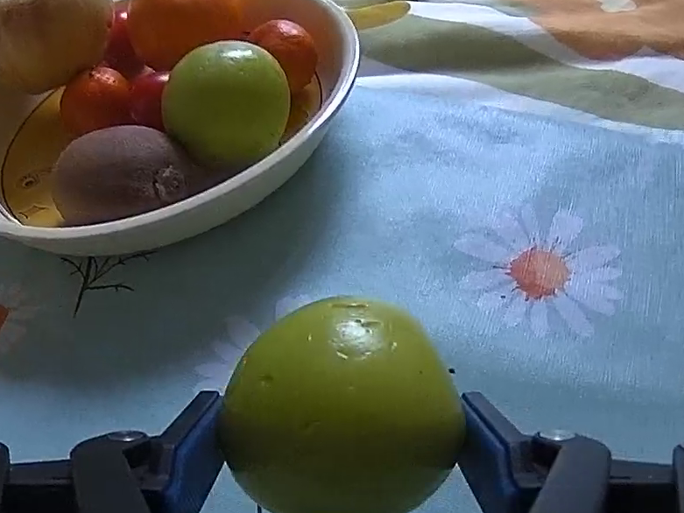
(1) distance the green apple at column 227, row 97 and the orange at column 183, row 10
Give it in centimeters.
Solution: approximately 8.3 cm
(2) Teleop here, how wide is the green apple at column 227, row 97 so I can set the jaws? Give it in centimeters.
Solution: approximately 5.2 cm
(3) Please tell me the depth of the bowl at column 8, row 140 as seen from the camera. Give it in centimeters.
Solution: approximately 30.5 cm
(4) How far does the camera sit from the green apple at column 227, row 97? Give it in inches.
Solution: approximately 9.5 in
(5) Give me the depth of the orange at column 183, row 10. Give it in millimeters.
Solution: approximately 293 mm
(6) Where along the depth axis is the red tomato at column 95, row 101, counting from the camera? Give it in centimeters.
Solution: approximately 28.5 cm
